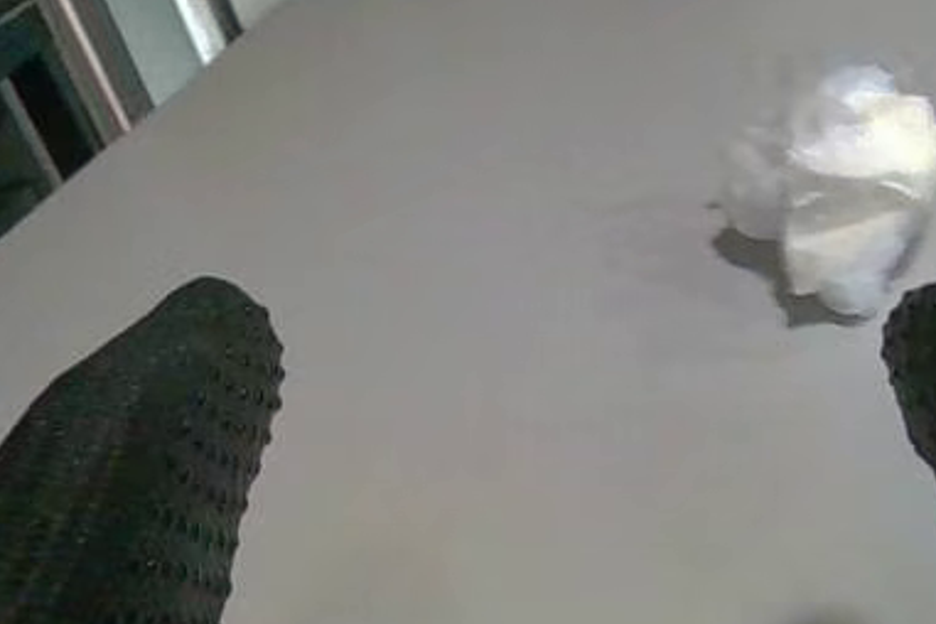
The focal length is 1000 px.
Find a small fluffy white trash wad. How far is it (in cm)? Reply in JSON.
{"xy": [836, 185], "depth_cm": 21.9}
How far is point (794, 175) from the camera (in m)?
0.222
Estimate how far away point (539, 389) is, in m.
0.231
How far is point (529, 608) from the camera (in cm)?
17.5
